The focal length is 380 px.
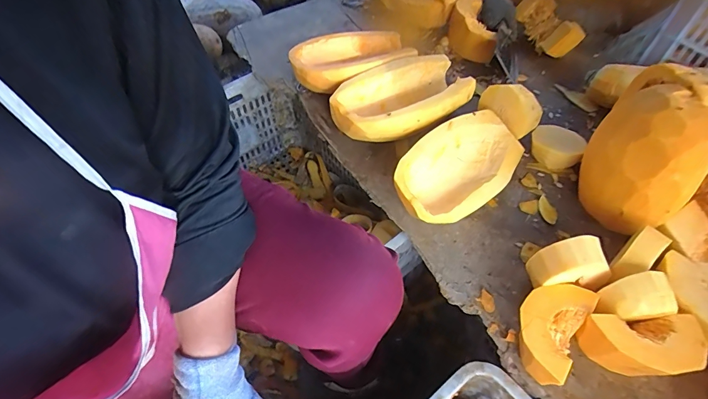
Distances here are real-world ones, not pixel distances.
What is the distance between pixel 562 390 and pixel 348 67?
0.600 m

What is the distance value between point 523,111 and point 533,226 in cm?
18.9

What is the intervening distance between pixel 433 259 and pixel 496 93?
0.309 metres

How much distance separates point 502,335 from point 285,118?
720mm

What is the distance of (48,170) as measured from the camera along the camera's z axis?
0.214 metres

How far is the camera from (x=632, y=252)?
1.596 feet

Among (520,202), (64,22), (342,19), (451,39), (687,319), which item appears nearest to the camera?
(64,22)

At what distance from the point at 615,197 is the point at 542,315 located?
0.692ft

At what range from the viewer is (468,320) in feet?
2.548

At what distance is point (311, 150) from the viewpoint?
101.5 cm

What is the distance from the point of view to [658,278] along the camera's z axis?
450 millimetres

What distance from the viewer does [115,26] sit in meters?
0.212

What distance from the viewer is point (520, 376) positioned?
0.484 m

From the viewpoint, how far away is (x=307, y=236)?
40.1 centimetres

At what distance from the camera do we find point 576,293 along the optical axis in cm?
48.3

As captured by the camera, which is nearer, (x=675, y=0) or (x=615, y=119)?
(x=615, y=119)

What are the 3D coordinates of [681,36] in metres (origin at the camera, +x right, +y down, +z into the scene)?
(0.550, -0.274, 0.646)

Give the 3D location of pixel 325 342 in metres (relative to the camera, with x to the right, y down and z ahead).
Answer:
(-0.029, 0.145, 0.390)

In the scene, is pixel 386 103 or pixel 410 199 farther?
pixel 386 103

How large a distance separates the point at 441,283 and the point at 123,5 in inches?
19.19

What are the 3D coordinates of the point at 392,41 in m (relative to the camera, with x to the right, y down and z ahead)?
(0.079, -0.324, 0.789)

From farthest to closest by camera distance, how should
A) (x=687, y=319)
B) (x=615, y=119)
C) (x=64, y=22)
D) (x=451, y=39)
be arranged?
(x=451, y=39), (x=615, y=119), (x=687, y=319), (x=64, y=22)

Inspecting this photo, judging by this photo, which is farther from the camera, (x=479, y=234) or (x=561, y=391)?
(x=479, y=234)
